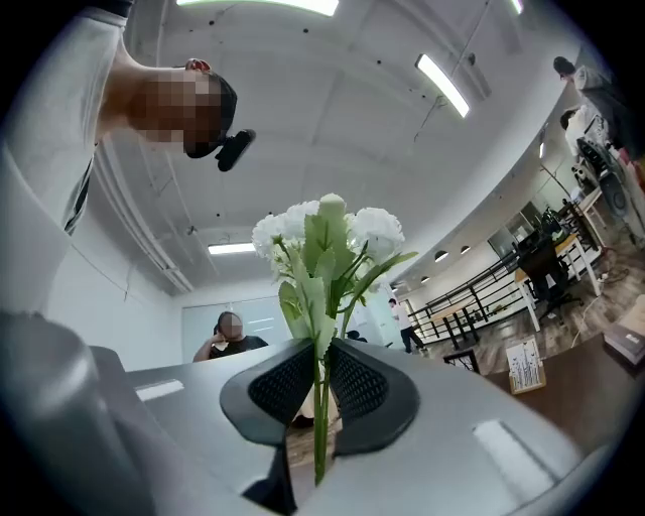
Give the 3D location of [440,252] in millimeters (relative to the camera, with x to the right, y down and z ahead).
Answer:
(3664, -289, 4026)

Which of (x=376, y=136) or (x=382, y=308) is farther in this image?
(x=382, y=308)

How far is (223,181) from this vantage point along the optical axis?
209.7 cm

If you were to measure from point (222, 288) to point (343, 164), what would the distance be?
353.5cm

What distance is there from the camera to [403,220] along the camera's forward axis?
365.8 cm

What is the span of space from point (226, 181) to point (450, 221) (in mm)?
4292

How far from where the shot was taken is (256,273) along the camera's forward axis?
134.36 inches

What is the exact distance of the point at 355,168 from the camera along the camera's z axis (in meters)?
2.632

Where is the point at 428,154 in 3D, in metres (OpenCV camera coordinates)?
(2.299, -2.321, 2.499)

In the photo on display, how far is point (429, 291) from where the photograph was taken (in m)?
5.285

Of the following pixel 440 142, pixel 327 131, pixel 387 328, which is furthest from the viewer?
pixel 387 328

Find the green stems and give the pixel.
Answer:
(319, 402)

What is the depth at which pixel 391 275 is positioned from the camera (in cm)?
421.0

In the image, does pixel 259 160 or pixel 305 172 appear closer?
pixel 259 160

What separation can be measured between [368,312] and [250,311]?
274.2 cm

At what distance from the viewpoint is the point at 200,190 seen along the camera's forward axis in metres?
2.039

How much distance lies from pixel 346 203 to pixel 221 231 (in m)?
2.800

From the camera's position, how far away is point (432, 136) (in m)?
2.132
